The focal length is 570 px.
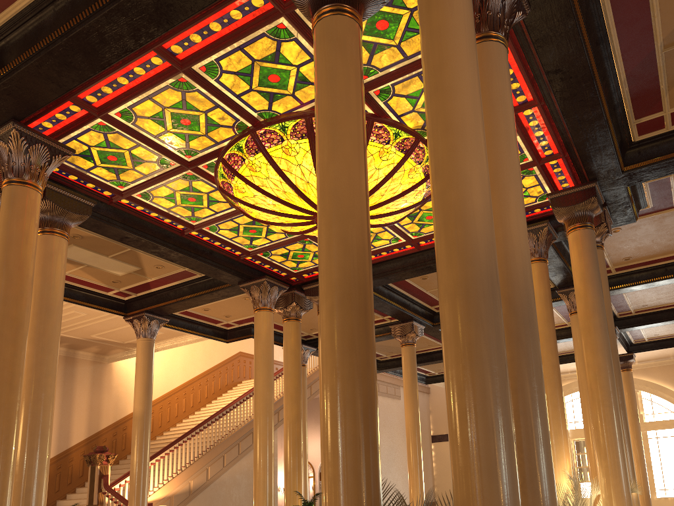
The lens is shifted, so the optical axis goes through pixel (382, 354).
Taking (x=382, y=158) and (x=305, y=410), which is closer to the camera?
(x=382, y=158)

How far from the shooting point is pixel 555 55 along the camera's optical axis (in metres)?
5.30

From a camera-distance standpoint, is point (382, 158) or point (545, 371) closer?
point (382, 158)

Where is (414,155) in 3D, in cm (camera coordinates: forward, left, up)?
(690, -36, 241)

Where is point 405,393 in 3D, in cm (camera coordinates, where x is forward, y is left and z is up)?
(1336, -57, -90)

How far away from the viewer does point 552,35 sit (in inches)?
199

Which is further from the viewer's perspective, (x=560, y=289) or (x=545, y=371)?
(x=560, y=289)

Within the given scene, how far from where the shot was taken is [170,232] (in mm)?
8826

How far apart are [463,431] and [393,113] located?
4657 mm

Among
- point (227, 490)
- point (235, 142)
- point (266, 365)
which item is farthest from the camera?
point (227, 490)

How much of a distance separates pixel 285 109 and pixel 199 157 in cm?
144

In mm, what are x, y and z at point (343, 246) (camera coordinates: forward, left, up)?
(3596, 249, 680)

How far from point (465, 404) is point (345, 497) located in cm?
88

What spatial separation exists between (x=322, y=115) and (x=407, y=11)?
1.96m

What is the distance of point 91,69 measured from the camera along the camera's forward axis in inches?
202

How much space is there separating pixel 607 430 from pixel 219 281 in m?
7.30

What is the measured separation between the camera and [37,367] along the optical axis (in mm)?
6567

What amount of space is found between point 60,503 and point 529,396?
14815 mm

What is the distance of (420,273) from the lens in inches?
415

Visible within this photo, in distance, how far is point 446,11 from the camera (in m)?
3.51

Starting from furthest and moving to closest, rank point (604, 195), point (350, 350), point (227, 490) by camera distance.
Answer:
point (227, 490), point (604, 195), point (350, 350)

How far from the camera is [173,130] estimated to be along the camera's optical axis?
255 inches

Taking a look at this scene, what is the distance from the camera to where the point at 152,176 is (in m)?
7.38
